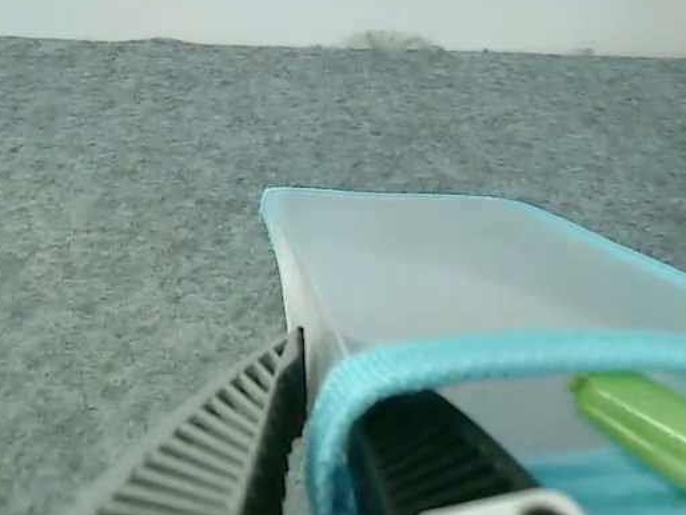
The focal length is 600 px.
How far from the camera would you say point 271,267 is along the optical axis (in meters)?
0.278

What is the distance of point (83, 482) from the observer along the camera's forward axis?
0.209 m

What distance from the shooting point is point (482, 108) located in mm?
378

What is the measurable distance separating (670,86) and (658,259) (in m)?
0.181

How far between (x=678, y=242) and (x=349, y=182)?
17.5 centimetres

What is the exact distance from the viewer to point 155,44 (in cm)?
41.5

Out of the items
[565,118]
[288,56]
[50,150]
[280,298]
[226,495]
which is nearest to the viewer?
[226,495]

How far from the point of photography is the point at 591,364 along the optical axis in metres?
0.109

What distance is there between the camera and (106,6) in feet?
1.320

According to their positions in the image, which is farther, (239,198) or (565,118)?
(565,118)

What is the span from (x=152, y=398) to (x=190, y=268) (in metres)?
0.066

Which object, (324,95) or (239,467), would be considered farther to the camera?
(324,95)

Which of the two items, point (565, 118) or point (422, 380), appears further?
point (565, 118)

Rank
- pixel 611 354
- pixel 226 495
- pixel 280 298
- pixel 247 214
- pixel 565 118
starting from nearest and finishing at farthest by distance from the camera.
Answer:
pixel 226 495 → pixel 611 354 → pixel 280 298 → pixel 247 214 → pixel 565 118

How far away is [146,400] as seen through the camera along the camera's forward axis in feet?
0.757

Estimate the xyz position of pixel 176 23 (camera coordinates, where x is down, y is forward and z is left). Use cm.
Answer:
(-15.8, 41.1, 11.2)

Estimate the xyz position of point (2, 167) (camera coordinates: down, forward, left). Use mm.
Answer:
(-47, 321, 176)

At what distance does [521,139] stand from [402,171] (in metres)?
0.083

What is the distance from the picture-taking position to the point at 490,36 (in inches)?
16.68

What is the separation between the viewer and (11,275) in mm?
271

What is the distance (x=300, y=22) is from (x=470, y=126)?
0.142 metres

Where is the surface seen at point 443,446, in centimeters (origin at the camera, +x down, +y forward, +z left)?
(3.0, 9.5, -1.6)

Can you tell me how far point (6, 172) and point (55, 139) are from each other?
0.033 m
